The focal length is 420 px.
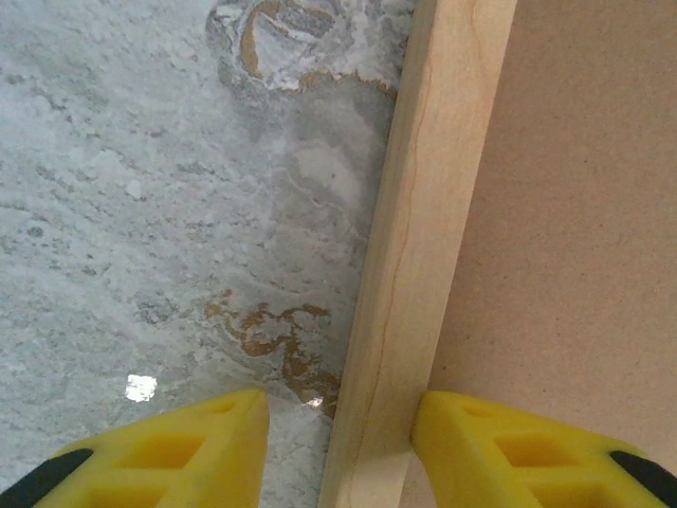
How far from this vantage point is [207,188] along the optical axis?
0.283ft

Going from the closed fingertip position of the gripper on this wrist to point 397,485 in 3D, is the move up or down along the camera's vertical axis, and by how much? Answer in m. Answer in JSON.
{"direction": "down", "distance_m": 0.017}

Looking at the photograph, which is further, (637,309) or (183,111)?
(637,309)

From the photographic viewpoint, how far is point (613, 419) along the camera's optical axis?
11.0 cm

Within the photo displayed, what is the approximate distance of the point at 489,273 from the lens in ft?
0.321

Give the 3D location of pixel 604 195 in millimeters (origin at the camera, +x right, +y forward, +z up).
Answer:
(63, 99, 14)

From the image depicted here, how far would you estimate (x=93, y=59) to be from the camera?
0.078 m

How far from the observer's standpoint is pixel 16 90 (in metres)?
0.077

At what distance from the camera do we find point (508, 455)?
0.227 feet

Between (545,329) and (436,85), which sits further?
(545,329)

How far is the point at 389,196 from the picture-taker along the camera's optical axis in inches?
3.29

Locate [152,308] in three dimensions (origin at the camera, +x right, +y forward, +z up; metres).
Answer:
(-0.041, 0.089, -0.012)

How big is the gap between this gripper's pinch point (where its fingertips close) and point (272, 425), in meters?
0.021

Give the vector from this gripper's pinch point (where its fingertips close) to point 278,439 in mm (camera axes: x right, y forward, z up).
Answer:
(-17, 8, -10)

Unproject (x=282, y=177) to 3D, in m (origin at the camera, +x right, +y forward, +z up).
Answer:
(-0.013, 0.089, 0.017)

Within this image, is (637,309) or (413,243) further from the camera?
(637,309)

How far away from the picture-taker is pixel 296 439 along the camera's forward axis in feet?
0.335

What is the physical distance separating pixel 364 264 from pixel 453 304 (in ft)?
0.077

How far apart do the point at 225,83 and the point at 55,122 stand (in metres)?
0.033

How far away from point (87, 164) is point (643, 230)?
5.01 inches

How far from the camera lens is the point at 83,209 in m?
0.083

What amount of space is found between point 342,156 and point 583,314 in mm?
72

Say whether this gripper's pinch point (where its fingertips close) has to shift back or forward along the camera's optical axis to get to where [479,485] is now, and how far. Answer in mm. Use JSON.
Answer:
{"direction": "back", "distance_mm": 31}

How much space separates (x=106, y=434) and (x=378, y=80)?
3.30 inches

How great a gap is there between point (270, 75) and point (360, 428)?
0.250ft
